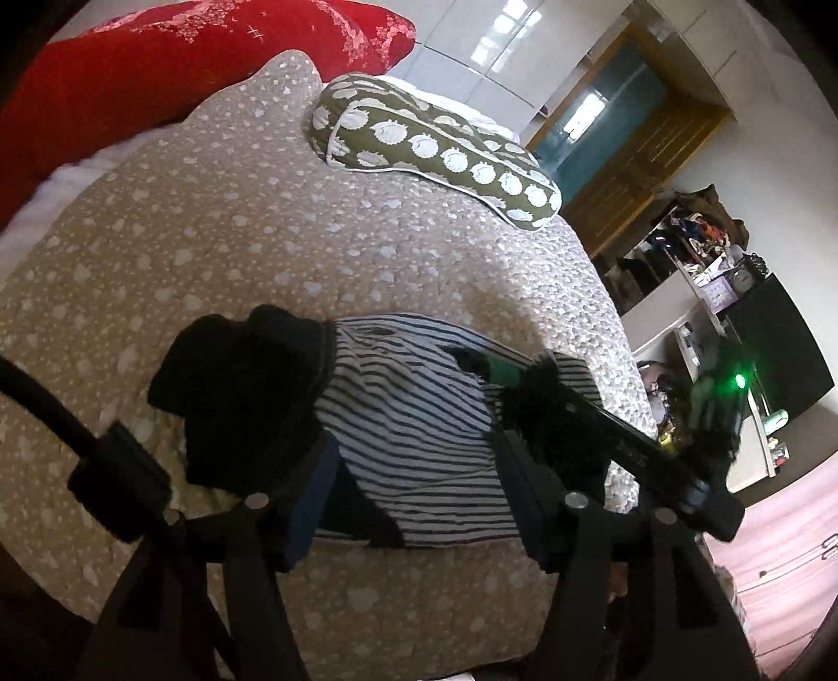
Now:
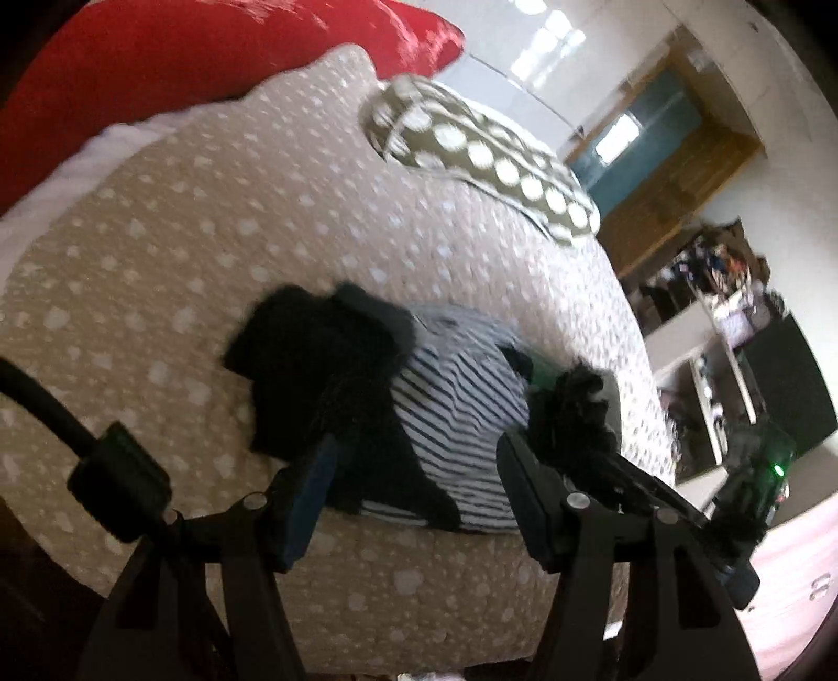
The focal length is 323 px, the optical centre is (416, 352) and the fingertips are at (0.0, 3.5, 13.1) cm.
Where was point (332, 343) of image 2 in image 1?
[245, 374]
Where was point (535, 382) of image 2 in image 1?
[493, 381]
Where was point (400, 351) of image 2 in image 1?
[318, 370]
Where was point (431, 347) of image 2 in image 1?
[352, 362]
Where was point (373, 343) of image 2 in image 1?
[289, 366]
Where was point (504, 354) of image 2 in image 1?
[450, 355]
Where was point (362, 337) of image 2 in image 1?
[277, 361]
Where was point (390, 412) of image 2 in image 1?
[320, 432]
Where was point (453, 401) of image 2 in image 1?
[387, 414]
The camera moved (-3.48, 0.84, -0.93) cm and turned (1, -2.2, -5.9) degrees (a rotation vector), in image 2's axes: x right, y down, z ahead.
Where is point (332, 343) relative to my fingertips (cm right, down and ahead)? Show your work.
In image 1: (245, 374)
Lens distortion: too large to triangulate
Estimated depth: about 15.0 cm
Right of the camera = (x - centre x) * depth / focal length = (332 - 416) * 15.0 / 323 = -3.9 cm
Down from the camera = (y - centre y) * depth / focal length = (343 - 352) * 15.0 / 323 = -0.4 cm
From the fingertips = (right, down, depth) - fingertips = (-3.9, -0.4, 15.0) - (0.0, 3.5, 13.1) = (-3.9, -3.9, 1.9) cm
Between the fingers? no
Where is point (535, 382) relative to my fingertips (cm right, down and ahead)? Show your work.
In image 1: (493, 381)
Lens distortion: too large to triangulate
Estimated depth: about 25.5 cm
Right of the camera: about 9.8 cm
Down from the camera: about 2.5 cm
From the fingertips = (right, down, depth) - fingertips = (9.8, 2.5, 25.5) - (0.0, 3.5, 13.1) = (9.8, -1.0, 12.4) cm
Between the fingers? no
